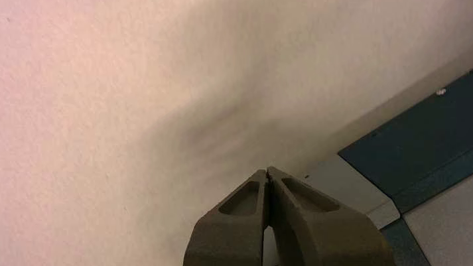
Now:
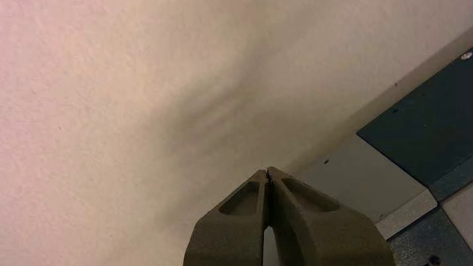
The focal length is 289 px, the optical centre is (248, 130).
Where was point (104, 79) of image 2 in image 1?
[166, 168]
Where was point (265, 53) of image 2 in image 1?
[310, 154]
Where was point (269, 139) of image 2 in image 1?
hidden
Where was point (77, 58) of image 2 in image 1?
[145, 150]
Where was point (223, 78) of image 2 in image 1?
hidden
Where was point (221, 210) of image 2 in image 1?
on the gripper
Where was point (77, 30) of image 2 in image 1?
[148, 127]
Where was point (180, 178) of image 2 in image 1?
hidden
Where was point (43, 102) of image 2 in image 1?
[109, 185]
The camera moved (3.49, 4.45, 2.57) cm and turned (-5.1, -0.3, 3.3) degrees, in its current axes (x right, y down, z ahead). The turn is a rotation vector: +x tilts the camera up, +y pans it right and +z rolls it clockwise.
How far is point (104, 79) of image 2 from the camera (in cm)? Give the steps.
In image 1: (166, 168)
Lens distortion: small
Corrected for the turn = (166, 168) rotated by (5.1, 0.3, -3.3) degrees = (170, 147)
Shift in y = 147 − 79 = 68 px
Pixels from centre = 147 − 130 = 17 px
Depth = (focal length × move down − pixels from centre × move ahead) ÷ shift = (289 × 4.45 − 17 × 2.57) ÷ 68 = (1286.05 − 43.69) ÷ 68 = 1242.36 ÷ 68 = 18.3 cm
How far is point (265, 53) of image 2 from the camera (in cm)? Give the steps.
In image 1: (310, 154)
Lens distortion: small
Corrected for the turn = (310, 154) rotated by (5.1, 0.3, -3.3) degrees = (312, 125)
Shift in y = 125 − 53 = 72 px
Pixels from centre = 125 − 130 = -5 px
Depth = (focal length × move down − pixels from centre × move ahead) ÷ shift = (289 × 4.45 − (-5) × 2.57) ÷ 72 = (1286.05 − (-12.85)) ÷ 72 = 1298.9 ÷ 72 = 18.0 cm
